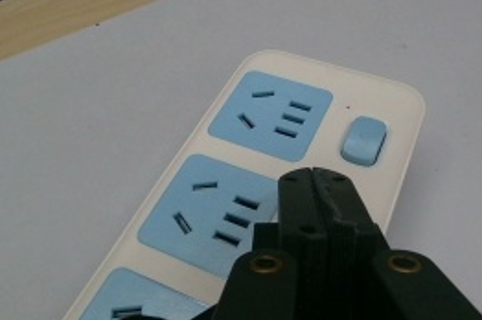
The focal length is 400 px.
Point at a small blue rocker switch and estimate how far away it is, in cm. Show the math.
Pixel: (363, 140)
Endpoints: (348, 134), (380, 147)
Size in pixels = √((380 - 348)² + (147 - 134)²) = 35 px
Real size ≈ 1.1 cm
Depth = focal length × real size / size in pixels = 400 × 1.1 / 35 = 12.6 cm
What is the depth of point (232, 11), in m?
0.21
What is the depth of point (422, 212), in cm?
14.7
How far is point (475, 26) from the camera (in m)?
0.20
